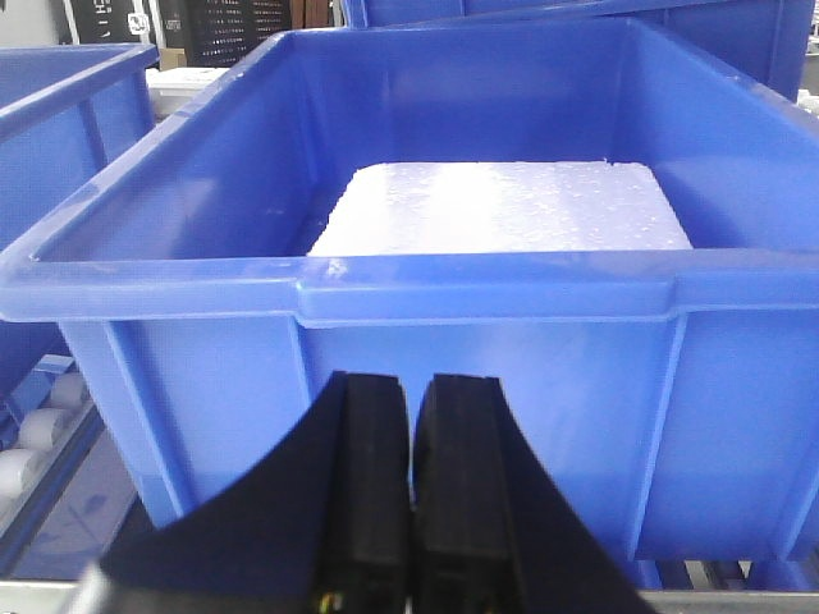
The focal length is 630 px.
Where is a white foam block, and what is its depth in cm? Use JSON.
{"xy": [498, 205], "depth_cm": 46.0}
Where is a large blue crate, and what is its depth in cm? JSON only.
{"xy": [421, 294], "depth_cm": 20.4}
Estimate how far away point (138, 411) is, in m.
0.255
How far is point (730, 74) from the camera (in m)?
0.393
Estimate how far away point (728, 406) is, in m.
0.251
